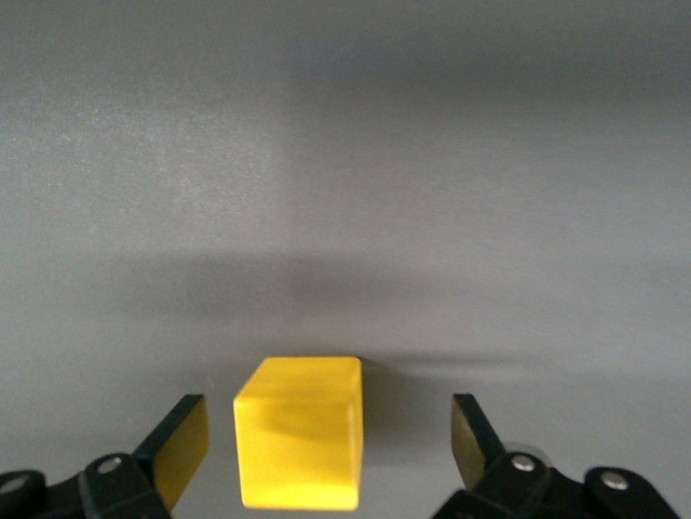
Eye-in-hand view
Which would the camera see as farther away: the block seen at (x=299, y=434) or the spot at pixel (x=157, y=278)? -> The spot at pixel (x=157, y=278).
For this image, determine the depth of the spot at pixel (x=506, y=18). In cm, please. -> About 19.2 centimeters.
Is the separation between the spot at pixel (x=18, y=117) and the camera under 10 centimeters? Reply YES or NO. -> NO.
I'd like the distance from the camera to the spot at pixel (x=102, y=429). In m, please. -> About 0.231 meters.
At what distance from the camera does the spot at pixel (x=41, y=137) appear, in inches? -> About 8.4 inches.
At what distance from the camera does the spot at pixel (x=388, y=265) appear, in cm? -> About 20.9 centimeters.
